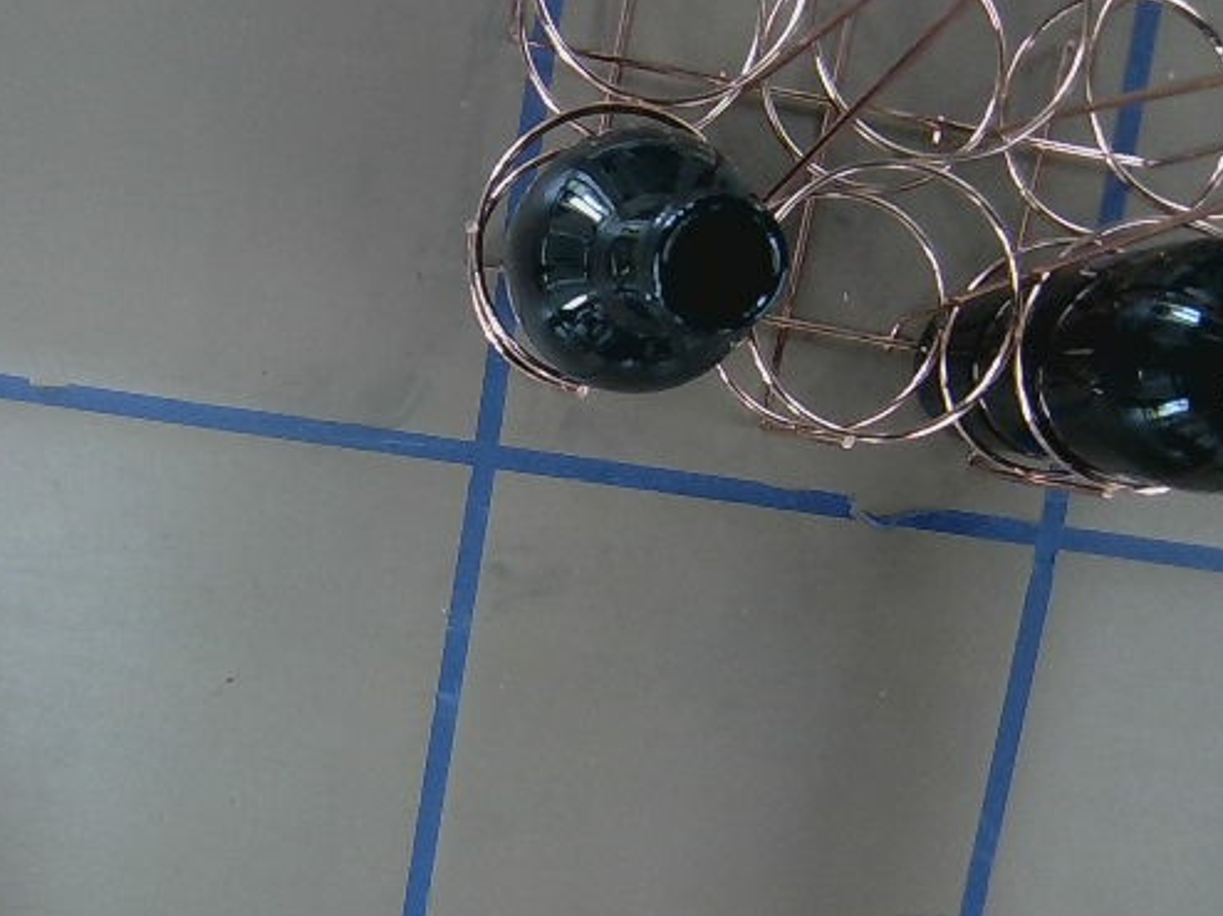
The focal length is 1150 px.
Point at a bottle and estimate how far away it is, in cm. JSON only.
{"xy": [647, 258], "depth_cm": 22.2}
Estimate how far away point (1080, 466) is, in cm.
36.0
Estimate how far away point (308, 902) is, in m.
0.498
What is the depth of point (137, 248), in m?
0.468
